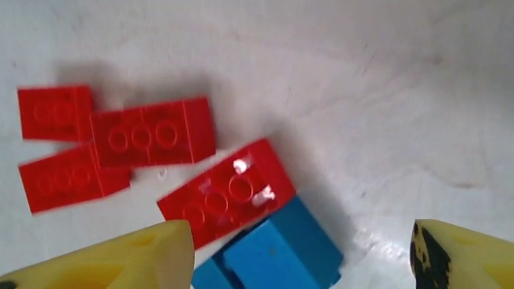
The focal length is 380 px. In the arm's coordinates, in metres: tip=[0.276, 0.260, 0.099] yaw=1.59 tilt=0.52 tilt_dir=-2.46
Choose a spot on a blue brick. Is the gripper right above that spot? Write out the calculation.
Blue brick: at (285, 262)
Spot straight below the gripper: (364, 162)
Offset right in the image: about -0.028 m
Offset up in the image: about -0.037 m
Image right, in the arm's axes = (cos(yaw), sin(yaw)) = (cos(1.59), sin(1.59)) = (-0.019, 1.000)
Image up, in the arm's axes = (-sin(yaw), cos(yaw)) = (-1.000, -0.019)
Move = offset right * image right + offset up * image up = -0.028 * (-0.019, 1.000) + (-0.037) * (-1.000, -0.019) = (0.038, -0.027) m
New position = tip + move = (0.276, 0.260) + (0.038, -0.027) = (0.314, 0.233) m
Length of the move = sqrt(0.038^2 + (-0.027)^2) = 0.047 m
Lined up (within 0.02 m)? 0.047 >= 0.02, so no
